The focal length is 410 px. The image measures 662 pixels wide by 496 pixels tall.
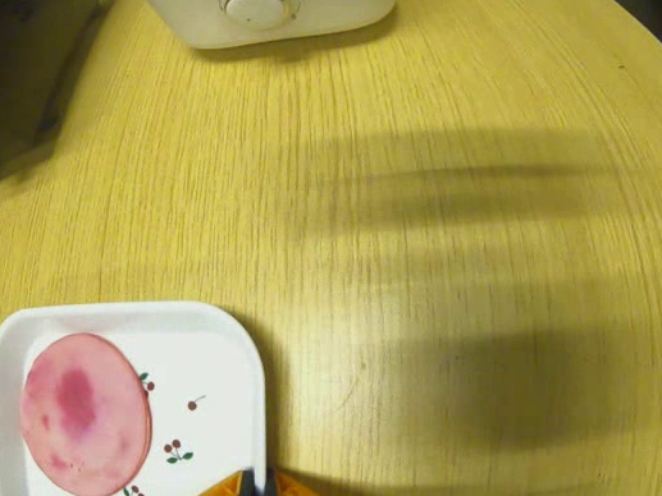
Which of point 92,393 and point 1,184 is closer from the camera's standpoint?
point 92,393

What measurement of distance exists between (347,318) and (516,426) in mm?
75

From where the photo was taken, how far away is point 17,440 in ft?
0.44

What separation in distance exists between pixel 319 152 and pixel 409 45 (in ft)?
0.33

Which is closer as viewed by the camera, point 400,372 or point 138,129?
point 400,372

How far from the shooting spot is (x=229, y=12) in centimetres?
17.0

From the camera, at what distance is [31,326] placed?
0.499 feet

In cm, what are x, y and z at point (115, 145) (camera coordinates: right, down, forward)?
(-11.8, -7.2, 20.6)

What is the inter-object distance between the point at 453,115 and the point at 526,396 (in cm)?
13.7

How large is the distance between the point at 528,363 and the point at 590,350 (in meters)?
0.03

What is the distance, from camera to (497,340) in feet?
0.43

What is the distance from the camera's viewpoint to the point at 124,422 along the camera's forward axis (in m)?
0.14

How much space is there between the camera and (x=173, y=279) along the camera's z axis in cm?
16.3

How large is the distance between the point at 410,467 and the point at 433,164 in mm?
132

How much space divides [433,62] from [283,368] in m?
0.19

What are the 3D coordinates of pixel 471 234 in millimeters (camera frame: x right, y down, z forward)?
(53, -7, 149)

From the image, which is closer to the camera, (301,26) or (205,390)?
(205,390)

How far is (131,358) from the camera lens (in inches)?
5.84

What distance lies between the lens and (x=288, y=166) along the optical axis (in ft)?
0.58

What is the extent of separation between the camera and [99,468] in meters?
0.13

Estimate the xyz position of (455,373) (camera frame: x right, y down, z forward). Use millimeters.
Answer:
(43, 47, 128)
